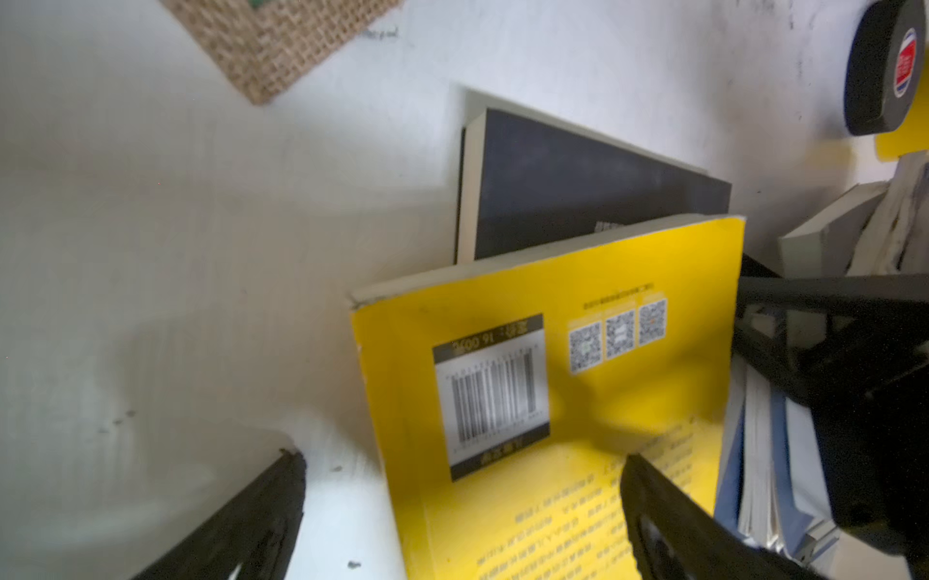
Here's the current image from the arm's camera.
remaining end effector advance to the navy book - 5.5 cm
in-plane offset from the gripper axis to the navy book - right by 4.1 cm / up by 6.7 cm
